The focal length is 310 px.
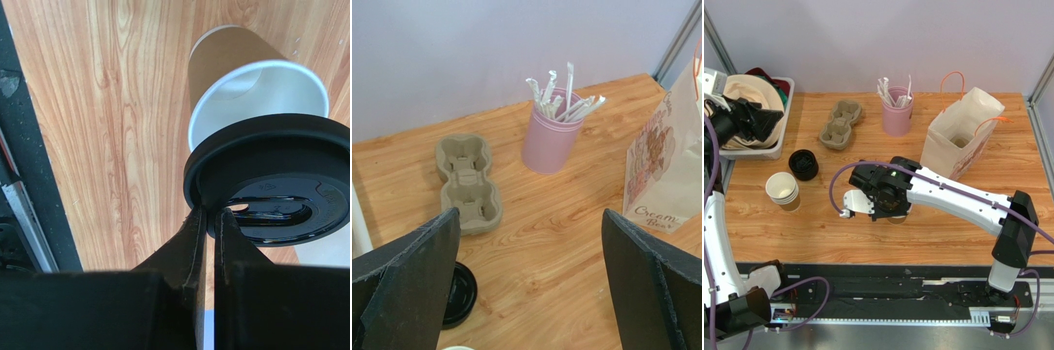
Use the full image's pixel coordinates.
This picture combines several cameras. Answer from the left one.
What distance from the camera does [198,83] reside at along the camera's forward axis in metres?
0.190

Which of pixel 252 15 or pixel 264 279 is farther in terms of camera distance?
pixel 252 15

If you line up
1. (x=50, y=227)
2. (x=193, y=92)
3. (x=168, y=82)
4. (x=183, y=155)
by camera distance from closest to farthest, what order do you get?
1. (x=193, y=92)
2. (x=168, y=82)
3. (x=183, y=155)
4. (x=50, y=227)

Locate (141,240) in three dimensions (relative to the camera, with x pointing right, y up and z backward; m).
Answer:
(-0.043, -0.087, -0.421)

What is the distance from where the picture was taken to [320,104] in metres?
0.180

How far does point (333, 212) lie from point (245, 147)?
53 mm

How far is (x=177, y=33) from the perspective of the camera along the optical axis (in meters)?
0.233

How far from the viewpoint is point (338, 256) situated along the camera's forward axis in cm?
27.4

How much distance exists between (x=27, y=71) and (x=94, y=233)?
0.213 m

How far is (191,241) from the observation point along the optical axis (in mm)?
95

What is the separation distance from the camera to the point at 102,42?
233 mm

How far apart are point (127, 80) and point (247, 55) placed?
0.378 ft

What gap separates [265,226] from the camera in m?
0.148

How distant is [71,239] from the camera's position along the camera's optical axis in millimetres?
422

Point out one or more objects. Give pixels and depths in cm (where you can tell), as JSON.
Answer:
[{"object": "black round lid", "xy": [278, 179], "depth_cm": 11.8}, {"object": "takeout coffee cup", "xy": [246, 80]}]

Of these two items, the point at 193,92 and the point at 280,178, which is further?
the point at 193,92

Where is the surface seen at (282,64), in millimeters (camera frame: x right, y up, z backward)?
(56, 58, -158)

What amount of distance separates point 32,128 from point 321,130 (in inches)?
10.39
